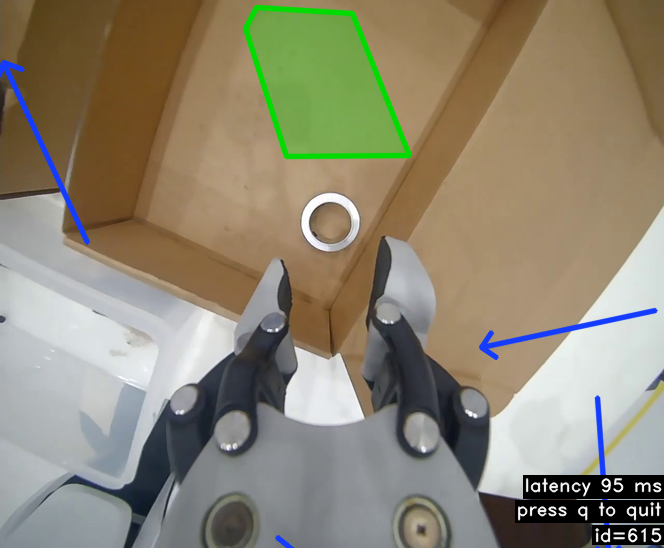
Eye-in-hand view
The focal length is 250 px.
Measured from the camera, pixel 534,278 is 226 mm away.
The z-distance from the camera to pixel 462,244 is 178 mm.
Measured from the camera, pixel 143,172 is 202 mm away.
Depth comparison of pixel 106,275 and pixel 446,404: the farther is pixel 106,275.
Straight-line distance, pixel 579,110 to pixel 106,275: 340 mm.
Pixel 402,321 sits 85 mm from the camera.
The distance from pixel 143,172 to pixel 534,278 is 362 mm.
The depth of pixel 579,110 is 158 mm.
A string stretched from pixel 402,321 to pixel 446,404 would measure 27 mm.
